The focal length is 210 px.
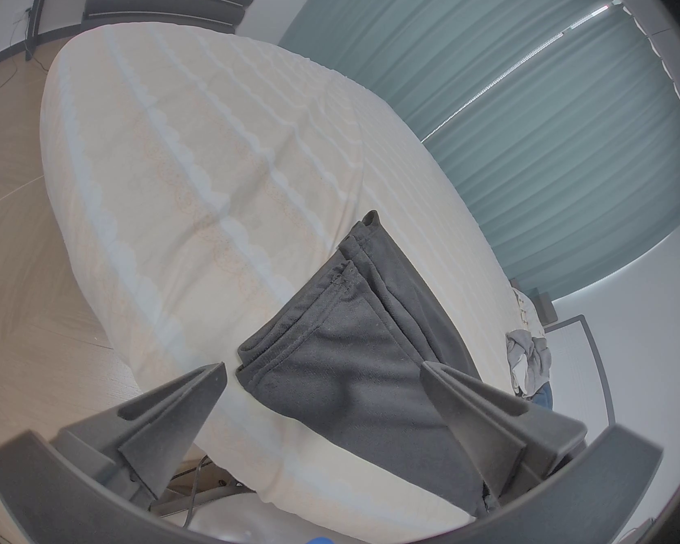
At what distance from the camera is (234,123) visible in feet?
0.58

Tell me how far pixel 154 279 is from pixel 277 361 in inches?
3.51

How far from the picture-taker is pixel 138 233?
92mm

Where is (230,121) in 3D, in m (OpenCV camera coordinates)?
(-0.113, -0.160, 0.174)

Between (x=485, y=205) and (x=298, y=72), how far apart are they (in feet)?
5.10

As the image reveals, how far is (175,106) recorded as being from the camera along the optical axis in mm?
133

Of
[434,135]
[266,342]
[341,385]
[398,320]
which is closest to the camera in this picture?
[266,342]

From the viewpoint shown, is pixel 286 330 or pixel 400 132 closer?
pixel 286 330

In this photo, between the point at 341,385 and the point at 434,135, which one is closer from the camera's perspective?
the point at 341,385

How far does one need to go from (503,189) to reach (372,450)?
1.76m

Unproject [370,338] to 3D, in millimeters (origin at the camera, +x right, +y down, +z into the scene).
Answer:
(26, 56, 175)

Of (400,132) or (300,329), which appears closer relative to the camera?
(300,329)

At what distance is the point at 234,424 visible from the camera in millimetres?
97

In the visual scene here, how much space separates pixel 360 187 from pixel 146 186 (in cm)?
25.3

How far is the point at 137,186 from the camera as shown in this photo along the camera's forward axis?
0.319ft

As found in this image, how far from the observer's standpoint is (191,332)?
100mm

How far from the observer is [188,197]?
4.82 inches

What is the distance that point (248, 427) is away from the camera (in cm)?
10.1

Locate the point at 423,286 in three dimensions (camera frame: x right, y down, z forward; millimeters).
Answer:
(113, 19, 278)

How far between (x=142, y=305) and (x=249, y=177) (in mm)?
132

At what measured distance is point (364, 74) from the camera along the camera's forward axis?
4.154ft

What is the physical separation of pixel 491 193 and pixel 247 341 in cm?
177.6

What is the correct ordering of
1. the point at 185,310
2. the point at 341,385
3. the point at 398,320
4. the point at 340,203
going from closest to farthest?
the point at 185,310
the point at 341,385
the point at 398,320
the point at 340,203
